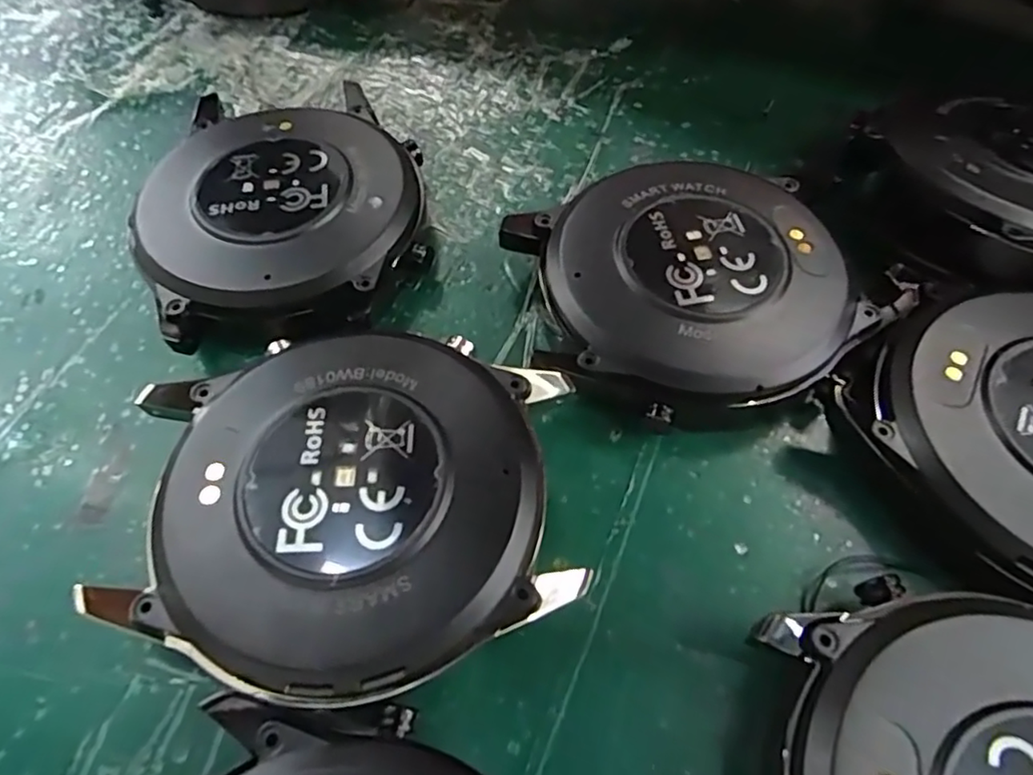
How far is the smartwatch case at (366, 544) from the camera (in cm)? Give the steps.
Edges: (77, 585), (590, 581)
True span ≈ 6.2 cm
Apparent span = √((590 − 77)² + (585 − 581)²) = 513 px
Focal length ≈ 610 px
Depth = focal length × true span / apparent span = 610 × 6.2 / 513 = 7.4 cm
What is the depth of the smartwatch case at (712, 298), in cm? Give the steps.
Edges: (499, 243), (838, 245)
True span ≈ 5.0 cm
Apparent span = √((838 − 499)² + (245 − 243)²) = 339 px
Depth = focal length × true span / apparent span = 610 × 5.0 / 339 = 9.0 cm
